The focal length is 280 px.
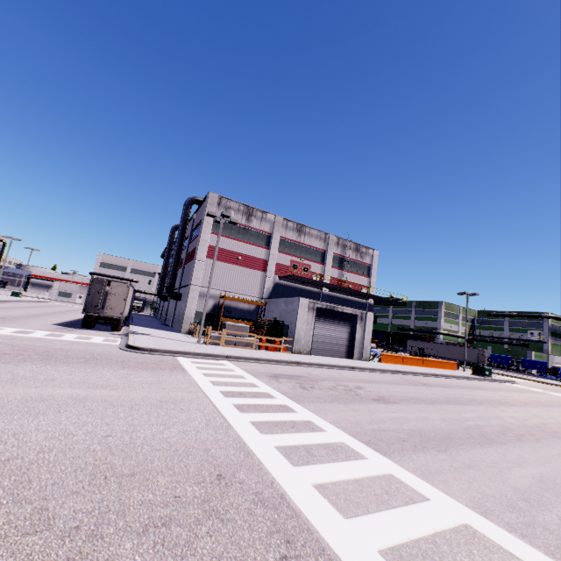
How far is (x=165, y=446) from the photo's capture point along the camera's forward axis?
16.8 feet

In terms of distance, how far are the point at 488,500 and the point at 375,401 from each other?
6599 millimetres

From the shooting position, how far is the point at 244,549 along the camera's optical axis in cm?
311

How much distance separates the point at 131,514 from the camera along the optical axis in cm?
335

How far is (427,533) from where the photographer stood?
3.83 meters

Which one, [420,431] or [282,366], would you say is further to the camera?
[282,366]

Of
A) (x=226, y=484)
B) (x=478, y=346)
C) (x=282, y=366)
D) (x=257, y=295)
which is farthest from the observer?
(x=478, y=346)

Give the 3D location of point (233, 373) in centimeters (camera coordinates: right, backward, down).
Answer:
(-214, -1282, 427)

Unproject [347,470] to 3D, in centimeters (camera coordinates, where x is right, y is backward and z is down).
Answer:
(126, -529, 358)

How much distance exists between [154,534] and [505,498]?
5.98 metres

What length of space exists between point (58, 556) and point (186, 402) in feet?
16.9

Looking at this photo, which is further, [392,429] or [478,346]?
[478,346]

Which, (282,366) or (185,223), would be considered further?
(185,223)

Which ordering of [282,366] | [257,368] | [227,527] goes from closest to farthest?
1. [227,527]
2. [257,368]
3. [282,366]

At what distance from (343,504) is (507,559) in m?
2.05

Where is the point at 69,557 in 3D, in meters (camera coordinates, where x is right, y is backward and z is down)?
(-2.02, -2.69, 2.66)

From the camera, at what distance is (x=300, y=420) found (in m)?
7.75

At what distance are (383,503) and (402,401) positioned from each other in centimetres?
917

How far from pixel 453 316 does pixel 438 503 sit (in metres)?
85.2

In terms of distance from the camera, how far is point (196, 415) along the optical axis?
6.96 meters

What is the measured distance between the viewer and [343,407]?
9.86m

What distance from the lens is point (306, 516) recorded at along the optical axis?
380cm

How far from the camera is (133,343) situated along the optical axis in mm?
15688
